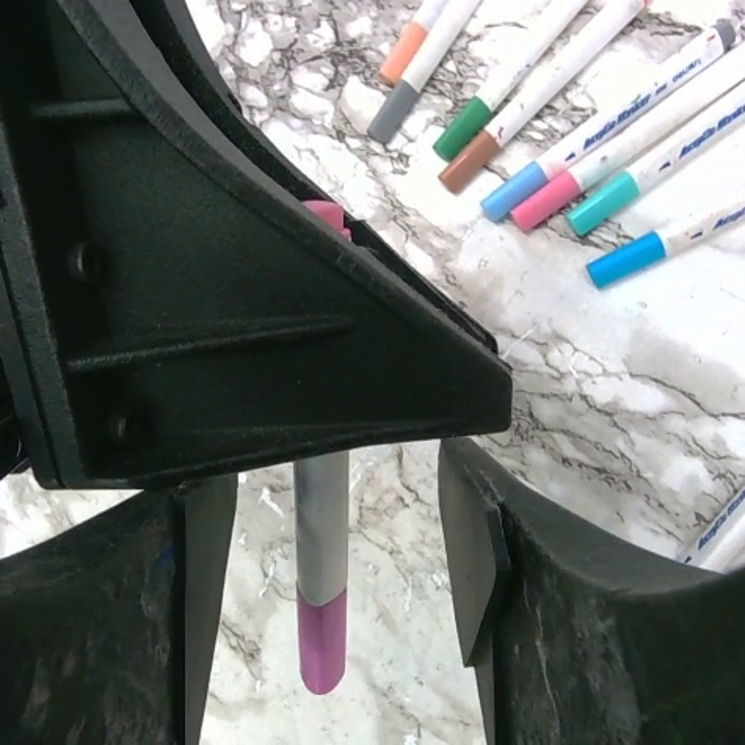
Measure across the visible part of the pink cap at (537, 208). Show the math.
True size ≈ 3.0 cm
Edge pixels: (518, 223), (574, 181)
Size in the image = √((574 - 518)² + (223 - 181)²) = 70 px
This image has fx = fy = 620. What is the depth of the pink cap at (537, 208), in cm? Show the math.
Depth = focal length · true size / size in the image = 620 · 3.0 / 70 = 26.6 cm
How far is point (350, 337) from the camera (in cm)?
11.3
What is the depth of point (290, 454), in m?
0.116
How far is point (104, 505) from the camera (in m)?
0.370
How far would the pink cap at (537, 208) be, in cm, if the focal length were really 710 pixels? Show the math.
Depth = focal length · true size / size in the image = 710 · 3.0 / 70 = 30.4 cm
